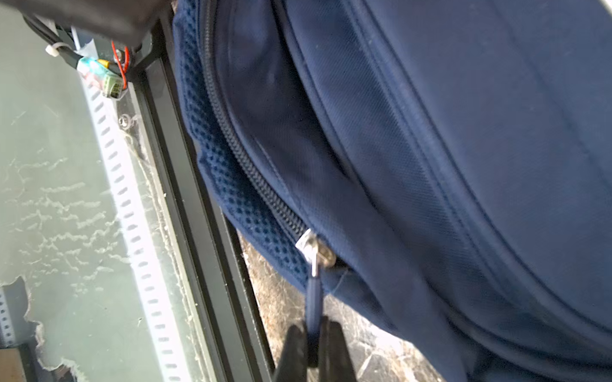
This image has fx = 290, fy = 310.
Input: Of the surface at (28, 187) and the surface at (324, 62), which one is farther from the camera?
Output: The surface at (28, 187)
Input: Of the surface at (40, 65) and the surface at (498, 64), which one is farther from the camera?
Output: The surface at (40, 65)
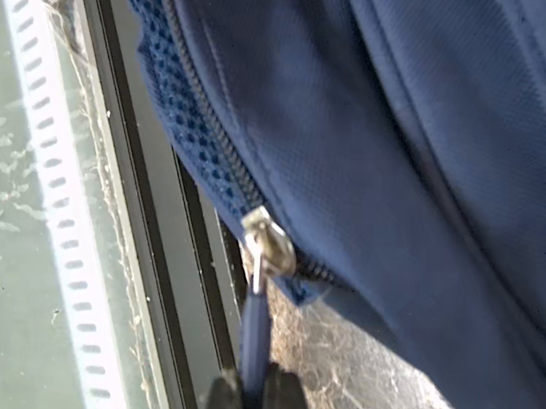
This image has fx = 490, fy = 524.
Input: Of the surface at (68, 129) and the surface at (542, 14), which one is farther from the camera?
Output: The surface at (68, 129)
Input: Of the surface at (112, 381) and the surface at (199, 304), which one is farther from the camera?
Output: The surface at (112, 381)
